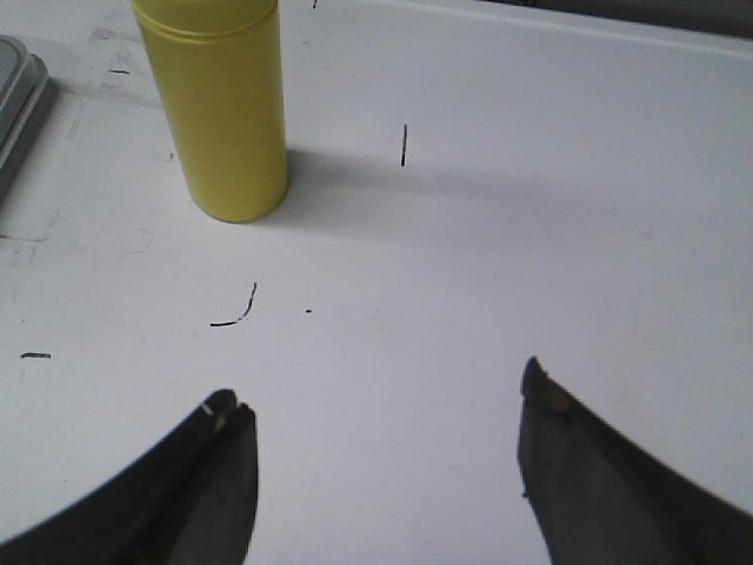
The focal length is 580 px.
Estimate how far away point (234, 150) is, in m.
0.307
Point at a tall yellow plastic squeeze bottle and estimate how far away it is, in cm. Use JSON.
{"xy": [213, 50], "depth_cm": 25.0}
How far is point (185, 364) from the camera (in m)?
0.320
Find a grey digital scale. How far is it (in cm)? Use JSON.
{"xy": [25, 77], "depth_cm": 36.3}
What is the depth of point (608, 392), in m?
0.336
